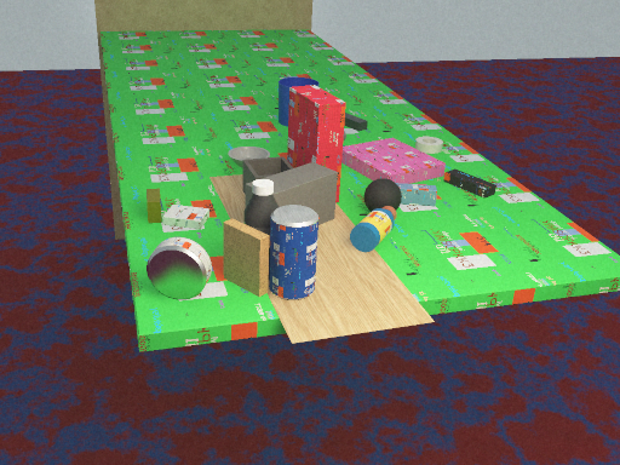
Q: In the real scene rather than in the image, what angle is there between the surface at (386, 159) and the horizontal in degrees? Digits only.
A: 0
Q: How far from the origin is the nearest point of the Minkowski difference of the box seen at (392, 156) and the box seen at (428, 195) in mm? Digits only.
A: 42
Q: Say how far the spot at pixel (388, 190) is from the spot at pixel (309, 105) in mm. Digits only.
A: 202
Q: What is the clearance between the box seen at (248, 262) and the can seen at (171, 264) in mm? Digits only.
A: 38
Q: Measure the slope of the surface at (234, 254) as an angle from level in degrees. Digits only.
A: 90
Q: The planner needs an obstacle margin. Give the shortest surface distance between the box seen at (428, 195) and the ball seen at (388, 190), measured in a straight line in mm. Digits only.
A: 20
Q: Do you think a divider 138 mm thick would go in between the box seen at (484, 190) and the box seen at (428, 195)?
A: nope
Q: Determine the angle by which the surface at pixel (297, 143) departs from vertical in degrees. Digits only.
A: 0
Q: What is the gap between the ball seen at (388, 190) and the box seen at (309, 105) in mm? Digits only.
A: 53
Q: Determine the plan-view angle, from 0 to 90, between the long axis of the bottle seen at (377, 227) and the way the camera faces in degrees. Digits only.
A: 26
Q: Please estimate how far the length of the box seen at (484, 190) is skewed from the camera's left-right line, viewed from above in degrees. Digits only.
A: 49
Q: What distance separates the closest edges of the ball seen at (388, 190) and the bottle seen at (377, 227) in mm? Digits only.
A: 9
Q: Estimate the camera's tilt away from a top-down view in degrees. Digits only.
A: 63
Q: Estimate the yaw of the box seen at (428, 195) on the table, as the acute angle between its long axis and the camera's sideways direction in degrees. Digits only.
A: 3
